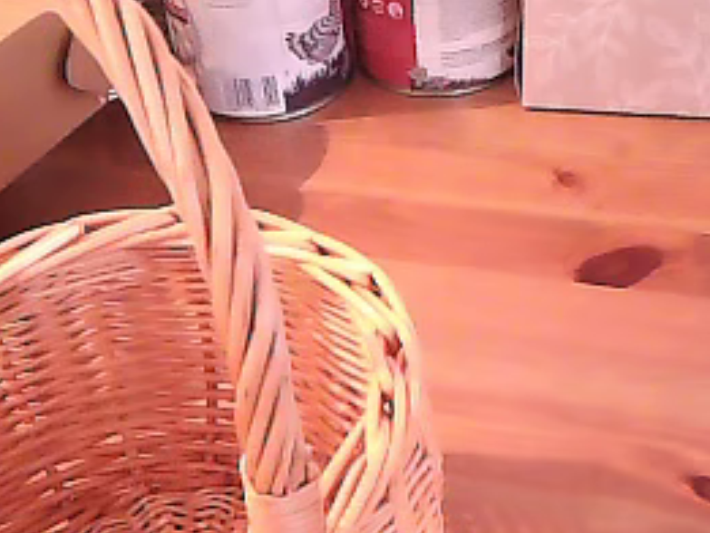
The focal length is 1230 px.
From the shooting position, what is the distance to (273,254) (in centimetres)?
38.9

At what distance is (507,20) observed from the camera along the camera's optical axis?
66.1 centimetres

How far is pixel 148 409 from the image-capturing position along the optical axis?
1.426 feet

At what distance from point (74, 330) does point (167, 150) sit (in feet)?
0.599

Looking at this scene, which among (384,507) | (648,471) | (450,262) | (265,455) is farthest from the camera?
(450,262)

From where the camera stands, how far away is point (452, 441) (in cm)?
47.6

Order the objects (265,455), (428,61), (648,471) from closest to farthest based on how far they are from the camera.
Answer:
1. (265,455)
2. (648,471)
3. (428,61)

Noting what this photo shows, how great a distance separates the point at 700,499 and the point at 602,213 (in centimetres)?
17.6

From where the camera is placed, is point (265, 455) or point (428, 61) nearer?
point (265, 455)

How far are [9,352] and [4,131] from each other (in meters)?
0.154

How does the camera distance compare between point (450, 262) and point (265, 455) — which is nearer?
point (265, 455)

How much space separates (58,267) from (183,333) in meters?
0.052

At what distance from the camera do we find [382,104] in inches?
26.55

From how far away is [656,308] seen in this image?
1.723 ft

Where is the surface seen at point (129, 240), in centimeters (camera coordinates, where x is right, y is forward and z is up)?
(-7.2, 39.5, 0.8)

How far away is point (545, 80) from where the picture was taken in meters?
0.648

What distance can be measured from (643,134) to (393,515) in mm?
362

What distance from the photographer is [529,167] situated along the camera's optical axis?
615 millimetres

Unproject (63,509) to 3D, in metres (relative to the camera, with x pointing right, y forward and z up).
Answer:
(-0.104, 0.431, -0.087)

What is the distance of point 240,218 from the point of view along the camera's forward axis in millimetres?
240

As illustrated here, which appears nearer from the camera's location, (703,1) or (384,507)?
(384,507)

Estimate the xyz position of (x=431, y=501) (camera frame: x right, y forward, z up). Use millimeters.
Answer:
(22, 347, -67)

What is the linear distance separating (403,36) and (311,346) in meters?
0.299
